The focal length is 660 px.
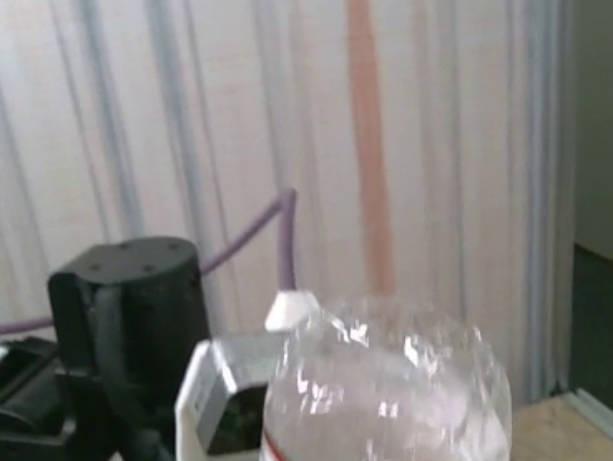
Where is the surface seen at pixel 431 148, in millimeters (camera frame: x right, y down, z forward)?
(157, -102, 837)

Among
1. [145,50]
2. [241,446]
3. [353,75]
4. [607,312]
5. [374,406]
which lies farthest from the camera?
[607,312]

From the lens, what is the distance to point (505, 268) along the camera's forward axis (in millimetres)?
916

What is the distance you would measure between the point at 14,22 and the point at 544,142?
2.109 feet

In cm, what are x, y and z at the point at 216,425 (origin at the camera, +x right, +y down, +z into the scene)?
(-3.1, 6.7, 22.0)

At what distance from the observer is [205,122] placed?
75.0 centimetres

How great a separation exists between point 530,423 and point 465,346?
0.804 m

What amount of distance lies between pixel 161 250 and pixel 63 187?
46.1cm

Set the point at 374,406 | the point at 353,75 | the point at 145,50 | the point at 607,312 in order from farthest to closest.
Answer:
the point at 607,312 > the point at 353,75 > the point at 145,50 > the point at 374,406

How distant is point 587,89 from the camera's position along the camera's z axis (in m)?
3.017

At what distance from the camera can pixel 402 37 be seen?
78.8cm

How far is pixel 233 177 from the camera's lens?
77.7 centimetres

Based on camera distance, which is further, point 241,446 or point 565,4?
point 565,4

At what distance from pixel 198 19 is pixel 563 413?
27.28 inches

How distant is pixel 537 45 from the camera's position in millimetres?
830

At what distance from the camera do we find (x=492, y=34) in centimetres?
81.6

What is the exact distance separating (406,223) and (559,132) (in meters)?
0.226

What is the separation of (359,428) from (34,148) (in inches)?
25.86

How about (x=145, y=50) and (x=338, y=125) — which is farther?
(x=338, y=125)

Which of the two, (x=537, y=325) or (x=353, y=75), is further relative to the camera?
(x=537, y=325)

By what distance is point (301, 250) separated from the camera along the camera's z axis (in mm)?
826

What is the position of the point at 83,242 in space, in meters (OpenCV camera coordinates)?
(-0.258, 0.014, 0.748)

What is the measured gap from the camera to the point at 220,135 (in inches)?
29.89
